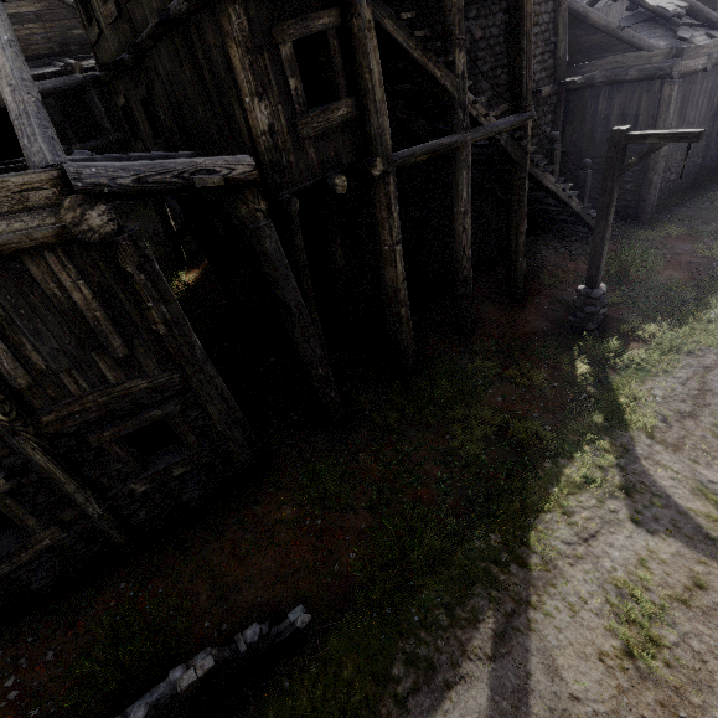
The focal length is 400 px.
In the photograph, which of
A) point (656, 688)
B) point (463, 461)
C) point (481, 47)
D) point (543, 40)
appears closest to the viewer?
point (656, 688)

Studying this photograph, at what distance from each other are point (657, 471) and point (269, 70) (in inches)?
360

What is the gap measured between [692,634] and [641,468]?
2.64 meters

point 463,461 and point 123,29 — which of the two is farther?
point 123,29

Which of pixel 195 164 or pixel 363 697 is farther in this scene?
pixel 195 164

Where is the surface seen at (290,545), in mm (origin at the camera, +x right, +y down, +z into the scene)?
(-1172, 3172, 6721)

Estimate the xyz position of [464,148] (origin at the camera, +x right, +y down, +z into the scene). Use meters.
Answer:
(2.31, -4.65, 8.84)

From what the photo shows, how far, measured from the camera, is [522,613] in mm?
5357

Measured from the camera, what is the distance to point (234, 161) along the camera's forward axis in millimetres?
5773

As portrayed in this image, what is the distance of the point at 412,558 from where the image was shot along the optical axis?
6.09 metres

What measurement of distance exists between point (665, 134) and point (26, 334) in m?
11.2

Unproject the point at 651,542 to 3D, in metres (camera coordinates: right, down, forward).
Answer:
(4.31, 2.71, 5.98)

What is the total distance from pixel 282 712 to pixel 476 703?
231cm

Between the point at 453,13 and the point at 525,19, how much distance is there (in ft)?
7.64

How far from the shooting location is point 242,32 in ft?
18.5

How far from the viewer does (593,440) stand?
303 inches

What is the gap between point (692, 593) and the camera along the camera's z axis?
5374 mm

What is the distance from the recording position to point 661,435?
297 inches

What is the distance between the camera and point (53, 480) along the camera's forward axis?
18.9ft

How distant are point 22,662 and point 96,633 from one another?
97cm

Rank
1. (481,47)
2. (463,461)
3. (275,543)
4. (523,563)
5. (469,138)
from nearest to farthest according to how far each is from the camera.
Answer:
1. (523,563)
2. (275,543)
3. (463,461)
4. (469,138)
5. (481,47)

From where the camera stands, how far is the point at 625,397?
8591mm

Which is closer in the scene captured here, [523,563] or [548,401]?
[523,563]
